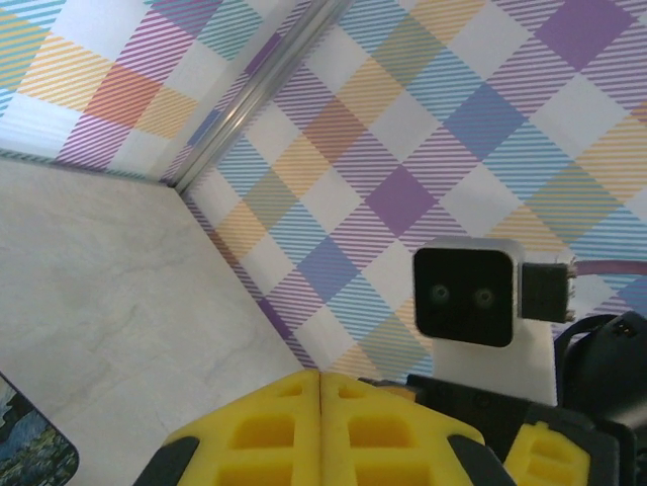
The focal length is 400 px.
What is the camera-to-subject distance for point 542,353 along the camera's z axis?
0.15 meters

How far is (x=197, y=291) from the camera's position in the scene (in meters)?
0.60

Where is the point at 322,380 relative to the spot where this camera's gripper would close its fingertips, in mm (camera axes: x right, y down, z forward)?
(0, -7, -9)

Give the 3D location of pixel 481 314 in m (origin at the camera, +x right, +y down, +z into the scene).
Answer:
(0.066, 0.028, 0.158)

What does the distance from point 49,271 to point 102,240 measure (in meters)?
0.10

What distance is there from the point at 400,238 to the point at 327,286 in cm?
15.7

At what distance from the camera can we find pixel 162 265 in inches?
22.81

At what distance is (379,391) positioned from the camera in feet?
0.26

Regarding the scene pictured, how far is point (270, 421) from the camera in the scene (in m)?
0.07

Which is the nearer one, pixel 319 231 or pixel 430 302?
pixel 430 302

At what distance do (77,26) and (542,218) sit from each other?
0.67m

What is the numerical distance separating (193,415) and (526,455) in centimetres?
39.6

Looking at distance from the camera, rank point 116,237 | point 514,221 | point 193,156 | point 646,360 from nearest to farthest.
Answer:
point 646,360
point 116,237
point 514,221
point 193,156

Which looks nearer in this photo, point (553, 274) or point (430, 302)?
point (553, 274)

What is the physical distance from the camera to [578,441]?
122 millimetres

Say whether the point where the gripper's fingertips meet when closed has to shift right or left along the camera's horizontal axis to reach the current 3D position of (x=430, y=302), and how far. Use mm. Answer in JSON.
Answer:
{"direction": "right", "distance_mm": 47}

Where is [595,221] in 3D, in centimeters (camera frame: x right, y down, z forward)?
(39.8, -3.3, 56.1)

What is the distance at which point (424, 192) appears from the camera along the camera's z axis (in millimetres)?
652

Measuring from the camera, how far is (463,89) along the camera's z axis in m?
0.63

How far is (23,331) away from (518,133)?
0.67 metres

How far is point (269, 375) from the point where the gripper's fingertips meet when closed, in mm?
520

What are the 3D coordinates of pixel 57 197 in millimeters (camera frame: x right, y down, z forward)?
(-344, -61, 520)

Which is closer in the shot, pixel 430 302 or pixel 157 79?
pixel 430 302

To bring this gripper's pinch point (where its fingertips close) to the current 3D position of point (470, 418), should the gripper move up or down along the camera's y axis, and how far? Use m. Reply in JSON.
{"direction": "down", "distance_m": 0.034}

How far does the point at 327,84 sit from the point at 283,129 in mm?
113

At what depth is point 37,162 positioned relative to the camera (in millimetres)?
555

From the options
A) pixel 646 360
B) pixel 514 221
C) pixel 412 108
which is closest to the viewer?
pixel 646 360
